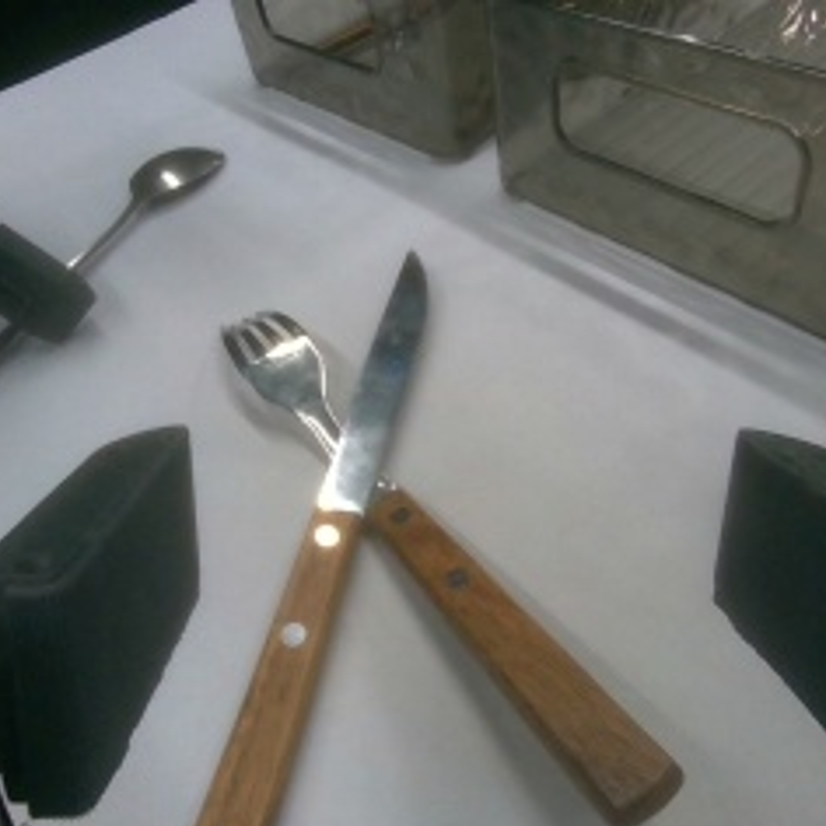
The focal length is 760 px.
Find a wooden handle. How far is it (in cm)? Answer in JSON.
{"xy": [250, 778], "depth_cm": 15.9}
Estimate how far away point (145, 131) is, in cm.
38.0
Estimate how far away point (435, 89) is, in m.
0.292
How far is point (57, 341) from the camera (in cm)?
27.6
